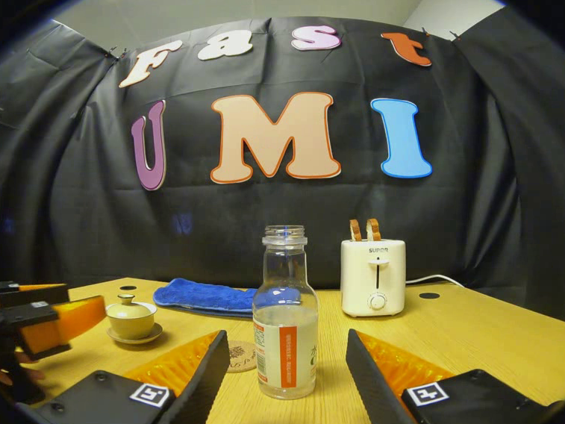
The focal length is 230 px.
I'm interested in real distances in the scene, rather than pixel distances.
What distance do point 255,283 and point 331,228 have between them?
0.288 metres

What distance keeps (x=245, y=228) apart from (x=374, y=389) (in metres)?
0.592

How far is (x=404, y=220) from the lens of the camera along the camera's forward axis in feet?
1.934

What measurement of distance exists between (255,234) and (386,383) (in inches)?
23.04

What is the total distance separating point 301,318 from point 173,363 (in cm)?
12.3

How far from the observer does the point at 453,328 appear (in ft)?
0.867

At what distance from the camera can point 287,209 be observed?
0.623 m

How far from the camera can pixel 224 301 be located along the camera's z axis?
428 mm

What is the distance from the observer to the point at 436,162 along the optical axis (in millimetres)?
573

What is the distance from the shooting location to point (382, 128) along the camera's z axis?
0.589 meters

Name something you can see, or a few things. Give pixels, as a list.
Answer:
- clear water bottle (284, 316)

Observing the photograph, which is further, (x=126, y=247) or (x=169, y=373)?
(x=126, y=247)

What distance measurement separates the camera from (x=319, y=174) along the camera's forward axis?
612 millimetres

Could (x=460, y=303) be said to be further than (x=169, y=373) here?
Yes

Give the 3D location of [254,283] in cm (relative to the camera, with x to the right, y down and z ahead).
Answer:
(-8.6, 23.7, 63.8)

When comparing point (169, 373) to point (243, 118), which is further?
point (243, 118)

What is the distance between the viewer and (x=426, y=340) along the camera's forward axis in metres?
0.251

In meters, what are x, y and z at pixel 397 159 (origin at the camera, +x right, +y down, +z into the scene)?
(0.334, -0.190, 0.587)
